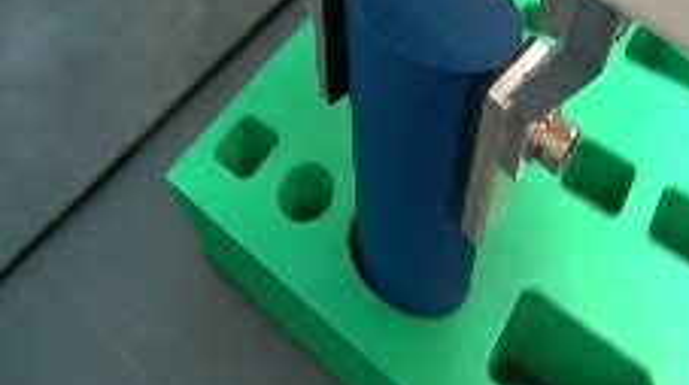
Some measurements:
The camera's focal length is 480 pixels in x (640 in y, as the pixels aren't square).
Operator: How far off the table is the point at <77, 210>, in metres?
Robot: It's 0.000 m up.
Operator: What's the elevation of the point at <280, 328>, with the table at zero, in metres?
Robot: Its height is 0.000 m.
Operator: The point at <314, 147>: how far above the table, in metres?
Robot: Its height is 0.049 m.
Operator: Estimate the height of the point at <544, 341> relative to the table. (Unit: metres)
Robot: Its height is 0.027 m.
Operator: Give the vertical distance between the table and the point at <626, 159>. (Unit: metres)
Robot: It's 0.050 m up.
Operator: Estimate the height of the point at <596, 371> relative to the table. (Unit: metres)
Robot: It's 0.031 m up.
